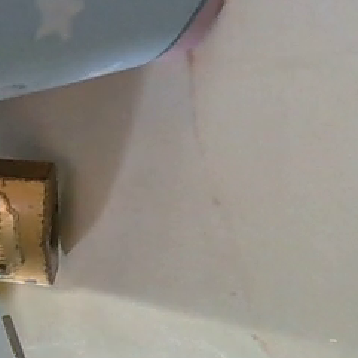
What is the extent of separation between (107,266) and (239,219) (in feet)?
0.134

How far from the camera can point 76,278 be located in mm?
137

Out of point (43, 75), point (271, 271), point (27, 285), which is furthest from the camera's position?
point (27, 285)

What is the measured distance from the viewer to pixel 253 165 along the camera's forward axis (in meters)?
0.092

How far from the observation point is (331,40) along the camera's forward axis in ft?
0.259

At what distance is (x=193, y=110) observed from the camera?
9.8 cm

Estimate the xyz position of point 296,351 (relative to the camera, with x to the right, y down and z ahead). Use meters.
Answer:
(0.018, 0.028, 0.096)

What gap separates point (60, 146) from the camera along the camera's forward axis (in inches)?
4.98

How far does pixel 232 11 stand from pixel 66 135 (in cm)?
5.0

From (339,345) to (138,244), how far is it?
4.3cm

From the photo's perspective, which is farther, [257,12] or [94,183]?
[94,183]

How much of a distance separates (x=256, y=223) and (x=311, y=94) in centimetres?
2.2

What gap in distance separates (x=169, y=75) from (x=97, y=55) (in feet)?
0.076

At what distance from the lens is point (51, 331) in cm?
15.3

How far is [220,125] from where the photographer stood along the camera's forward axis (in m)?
0.094

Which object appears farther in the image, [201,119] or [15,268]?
[15,268]

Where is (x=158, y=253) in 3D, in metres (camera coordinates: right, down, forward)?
(-0.004, 0.014, 0.113)

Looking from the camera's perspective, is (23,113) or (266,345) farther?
(23,113)

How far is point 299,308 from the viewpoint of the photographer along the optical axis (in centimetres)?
9.3

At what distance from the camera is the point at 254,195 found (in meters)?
0.094

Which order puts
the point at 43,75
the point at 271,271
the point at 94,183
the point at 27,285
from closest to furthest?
the point at 43,75 < the point at 271,271 < the point at 94,183 < the point at 27,285

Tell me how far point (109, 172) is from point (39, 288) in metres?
0.052

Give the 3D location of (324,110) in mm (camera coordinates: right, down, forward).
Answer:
(18, -9, 82)
